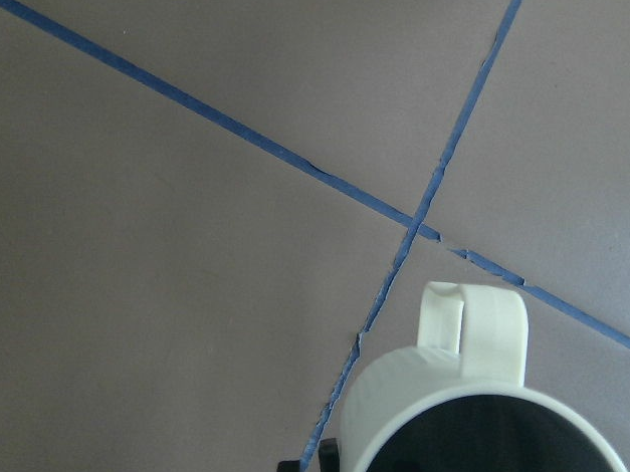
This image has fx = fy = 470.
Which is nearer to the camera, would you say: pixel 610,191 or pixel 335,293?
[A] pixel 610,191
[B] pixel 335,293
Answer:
[B]
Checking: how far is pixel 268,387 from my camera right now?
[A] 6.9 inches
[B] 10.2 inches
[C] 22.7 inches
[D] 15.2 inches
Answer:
[D]
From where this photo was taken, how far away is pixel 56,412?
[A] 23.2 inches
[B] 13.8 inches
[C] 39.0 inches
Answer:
[B]
